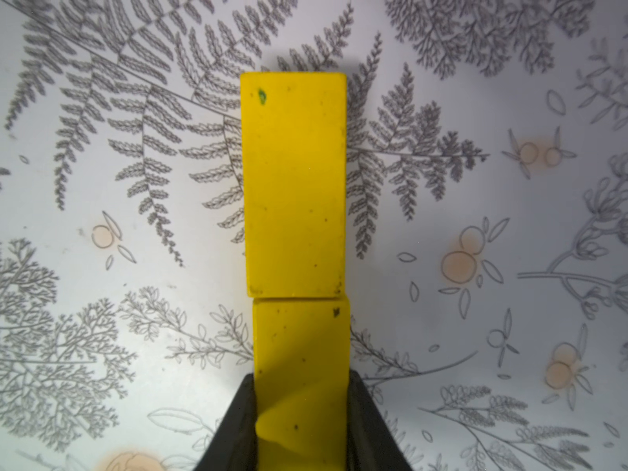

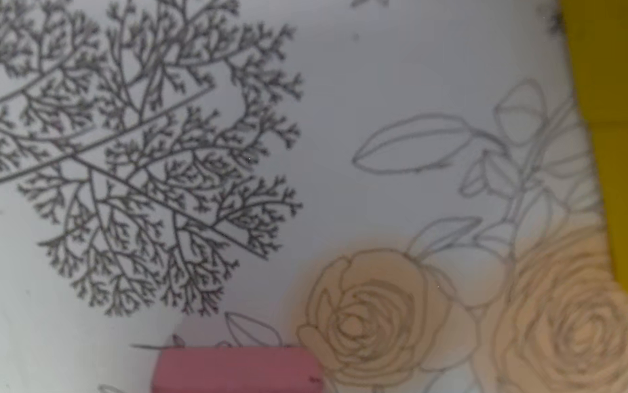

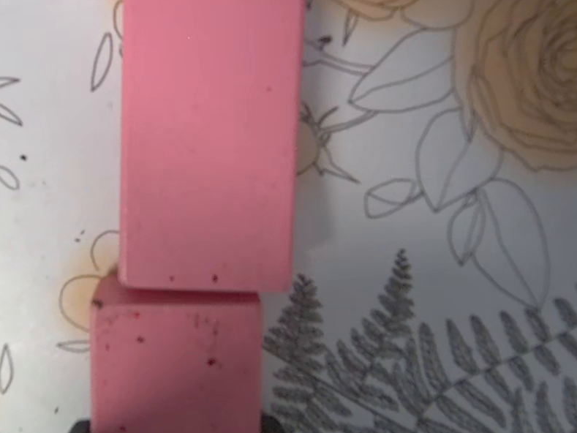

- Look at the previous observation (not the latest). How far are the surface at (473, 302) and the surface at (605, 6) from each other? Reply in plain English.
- A straight line from the surface at (473, 302) to the surface at (605, 6) would be 4.7 centimeters long.
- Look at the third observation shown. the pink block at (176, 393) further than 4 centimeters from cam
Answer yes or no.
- Yes
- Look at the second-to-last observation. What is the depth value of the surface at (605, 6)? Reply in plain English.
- Along the camera's viewing axis, the surface at (605, 6) is 8.1 centimeters out.
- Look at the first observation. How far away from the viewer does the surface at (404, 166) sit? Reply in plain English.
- The camera sees the surface at (404, 166) at a depth of 9.5 centimeters.
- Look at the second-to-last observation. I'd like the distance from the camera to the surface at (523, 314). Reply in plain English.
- The surface at (523, 314) lies at roughly 9.5 centimeters from the camera.
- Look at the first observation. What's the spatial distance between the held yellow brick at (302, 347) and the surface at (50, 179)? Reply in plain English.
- Going straight from the held yellow brick at (302, 347) to the surface at (50, 179) covers 10.1 centimeters.
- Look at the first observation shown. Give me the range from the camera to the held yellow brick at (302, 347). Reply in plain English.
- The held yellow brick at (302, 347) sits 8.2 centimeters from the camera.
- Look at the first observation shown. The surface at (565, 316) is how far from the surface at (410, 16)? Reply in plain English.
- From the surface at (410, 16) to the surface at (565, 316) it is 11.8 centimeters.
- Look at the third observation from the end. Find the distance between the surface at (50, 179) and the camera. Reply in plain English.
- The surface at (50, 179) appears at a camera distance of 8.6 centimeters.
